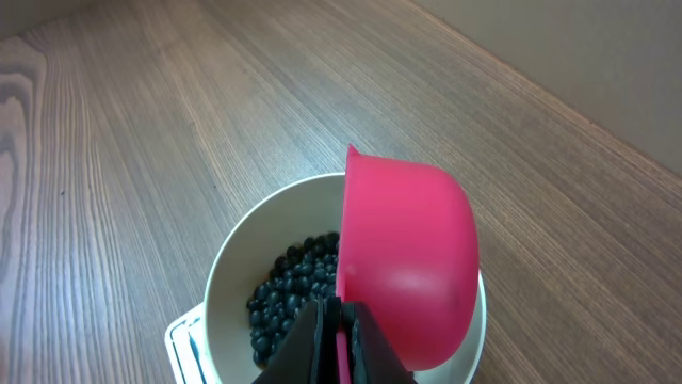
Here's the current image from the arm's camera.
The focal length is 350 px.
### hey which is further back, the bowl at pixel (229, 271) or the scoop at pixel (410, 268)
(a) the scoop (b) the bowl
b

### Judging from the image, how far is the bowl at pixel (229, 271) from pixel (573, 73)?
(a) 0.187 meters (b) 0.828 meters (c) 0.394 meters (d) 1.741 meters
c

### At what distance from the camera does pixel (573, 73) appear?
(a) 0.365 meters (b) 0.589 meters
a

